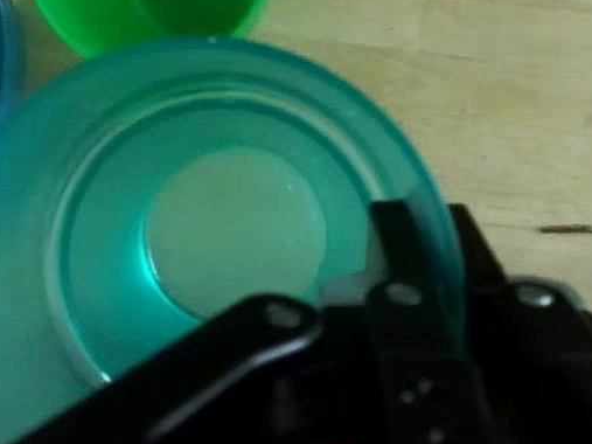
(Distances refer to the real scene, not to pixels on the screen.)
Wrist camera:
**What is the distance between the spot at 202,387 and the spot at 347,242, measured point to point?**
3.2 in

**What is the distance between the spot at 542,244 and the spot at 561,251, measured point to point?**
0.3 in

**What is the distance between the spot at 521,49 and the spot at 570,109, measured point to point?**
1.2 in

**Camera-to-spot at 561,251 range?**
13.3 in

